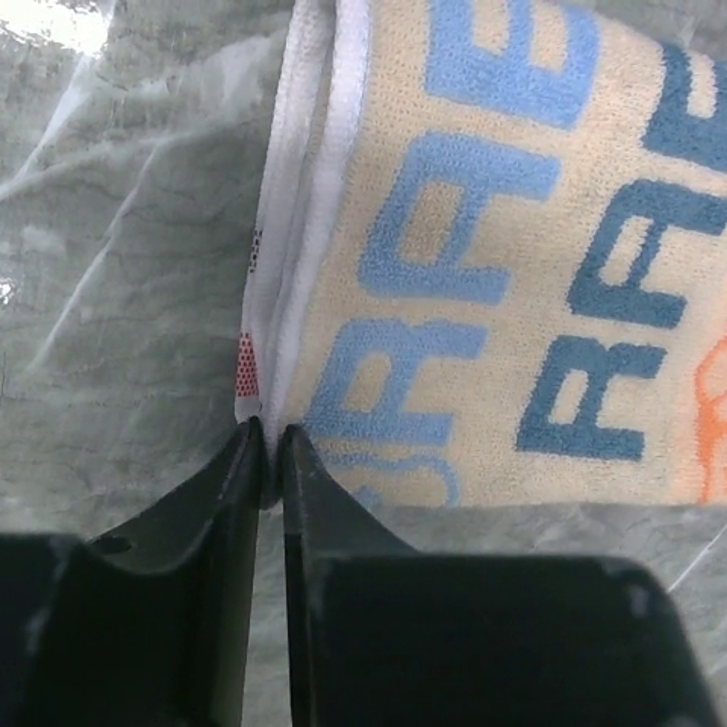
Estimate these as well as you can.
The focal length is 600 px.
1. How far is the towel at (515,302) beyond where the jaws currently end, along the gripper axis? Measure in inches. Format: JSON
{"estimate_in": 0.9}
2. Does the towel lie on the left-hand or right-hand side of the gripper? Format: JSON
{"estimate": "right"}
